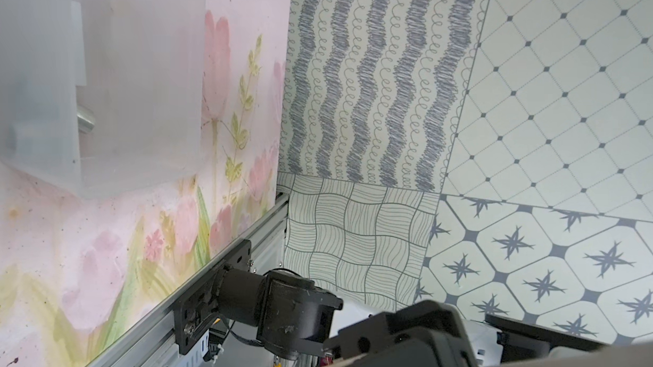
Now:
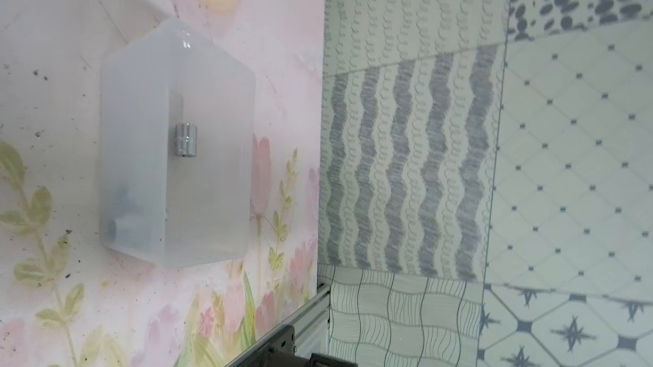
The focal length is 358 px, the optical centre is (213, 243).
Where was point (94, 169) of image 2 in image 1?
out of view
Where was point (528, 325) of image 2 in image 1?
[474, 235]
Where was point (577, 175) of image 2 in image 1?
[553, 79]
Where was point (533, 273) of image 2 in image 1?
[489, 183]
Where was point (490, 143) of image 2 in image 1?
[472, 38]
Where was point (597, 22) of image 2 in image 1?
out of view
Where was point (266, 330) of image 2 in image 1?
[221, 246]
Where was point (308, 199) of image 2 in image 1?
[271, 100]
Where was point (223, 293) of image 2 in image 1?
[173, 212]
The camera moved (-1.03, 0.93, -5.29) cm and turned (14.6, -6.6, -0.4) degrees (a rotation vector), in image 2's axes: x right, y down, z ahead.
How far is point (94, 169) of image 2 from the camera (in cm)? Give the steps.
In image 1: out of view, so can't triangulate
Depth by eye ~ 26.1 cm
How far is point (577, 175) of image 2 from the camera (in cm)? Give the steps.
In image 1: (553, 79)
Lens distortion: small, but non-square pixels can throw off triangulation
Depth by eye ~ 51.8 cm
